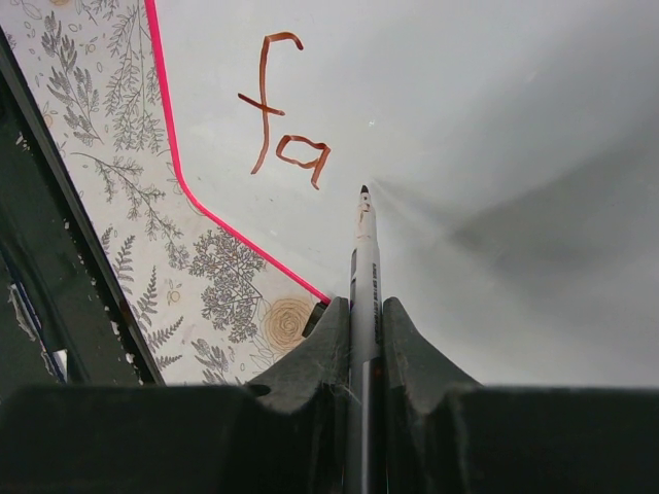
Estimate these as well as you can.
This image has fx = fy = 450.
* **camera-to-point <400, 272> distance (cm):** 22.3
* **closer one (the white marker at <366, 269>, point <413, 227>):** white marker at <366, 269>
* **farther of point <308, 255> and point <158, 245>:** point <158, 245>
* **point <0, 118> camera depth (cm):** 37.7
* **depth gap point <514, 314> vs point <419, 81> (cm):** 4.2
